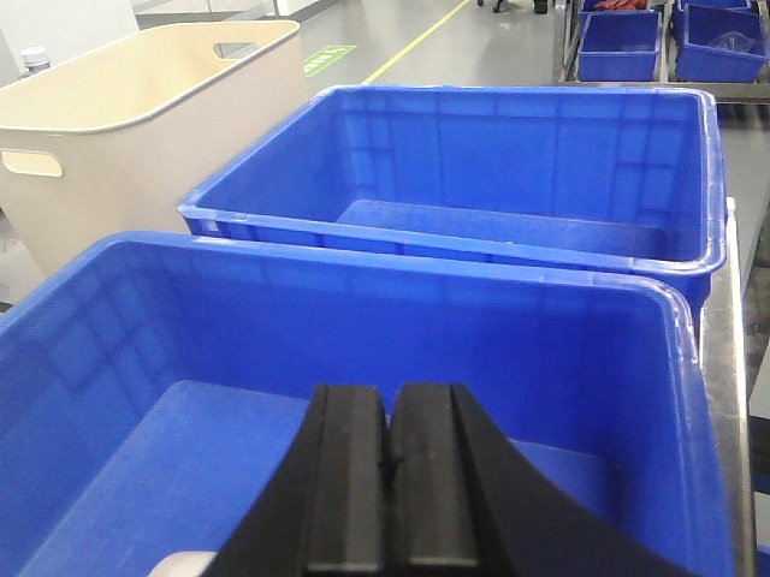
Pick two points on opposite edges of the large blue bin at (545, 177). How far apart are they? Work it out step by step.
Actual span: about 41.3 cm
Endpoints: (270, 134), (724, 206)
Span in the image = sqrt((724 - 270)^2 + (206 - 134)^2) = 460 px
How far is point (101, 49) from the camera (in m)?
0.74
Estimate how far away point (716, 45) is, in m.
2.65
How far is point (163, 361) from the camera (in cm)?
52.1
